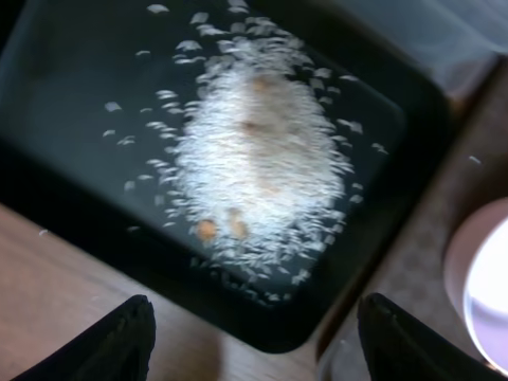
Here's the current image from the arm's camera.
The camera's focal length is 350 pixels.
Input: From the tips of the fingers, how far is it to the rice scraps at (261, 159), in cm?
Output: I estimate 14.1 cm.
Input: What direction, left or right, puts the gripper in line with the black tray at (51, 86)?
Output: From what I can see, left.
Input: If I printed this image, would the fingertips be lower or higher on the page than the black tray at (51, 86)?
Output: In the image, the fingertips appear lower than the black tray at (51, 86).
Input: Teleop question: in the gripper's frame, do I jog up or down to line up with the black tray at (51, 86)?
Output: It's up in the gripper's frame.
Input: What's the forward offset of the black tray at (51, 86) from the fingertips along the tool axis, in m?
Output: The black tray at (51, 86) is 0.160 m ahead.
